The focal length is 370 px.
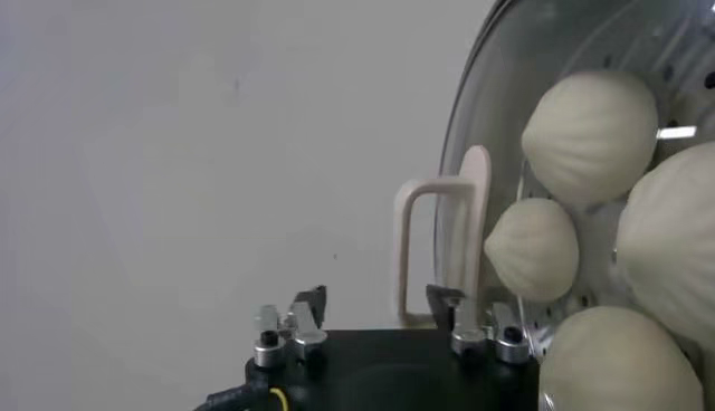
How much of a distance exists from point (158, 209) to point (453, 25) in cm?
46.8

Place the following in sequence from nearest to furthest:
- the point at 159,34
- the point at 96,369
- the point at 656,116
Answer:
the point at 656,116, the point at 159,34, the point at 96,369

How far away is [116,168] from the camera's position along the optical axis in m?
0.494

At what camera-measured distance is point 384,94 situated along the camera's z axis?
0.488 metres

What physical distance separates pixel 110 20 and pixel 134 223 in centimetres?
26.9

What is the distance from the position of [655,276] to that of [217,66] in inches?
19.95

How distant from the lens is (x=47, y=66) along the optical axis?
0.482 m

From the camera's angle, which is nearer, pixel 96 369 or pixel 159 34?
pixel 159 34

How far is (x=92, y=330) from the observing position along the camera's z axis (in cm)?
51.2

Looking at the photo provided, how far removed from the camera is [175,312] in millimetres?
511

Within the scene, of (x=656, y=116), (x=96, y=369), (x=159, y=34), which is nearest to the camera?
(x=656, y=116)

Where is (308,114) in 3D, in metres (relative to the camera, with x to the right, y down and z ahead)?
(-0.069, -0.125, 0.487)

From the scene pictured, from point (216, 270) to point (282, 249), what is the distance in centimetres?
9.7

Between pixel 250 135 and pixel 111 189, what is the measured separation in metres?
0.206

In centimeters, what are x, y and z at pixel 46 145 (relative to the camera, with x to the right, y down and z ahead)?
(-42.5, -8.5, 49.0)

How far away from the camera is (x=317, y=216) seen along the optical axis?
501 mm

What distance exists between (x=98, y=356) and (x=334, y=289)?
13.73 inches

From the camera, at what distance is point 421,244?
0.509 meters

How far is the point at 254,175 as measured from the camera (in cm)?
49.4

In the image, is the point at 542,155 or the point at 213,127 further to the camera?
the point at 213,127

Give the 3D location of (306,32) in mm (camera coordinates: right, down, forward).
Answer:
(-71, -230, 477)

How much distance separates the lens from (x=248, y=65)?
1.580 feet

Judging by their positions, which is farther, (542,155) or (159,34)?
(159,34)
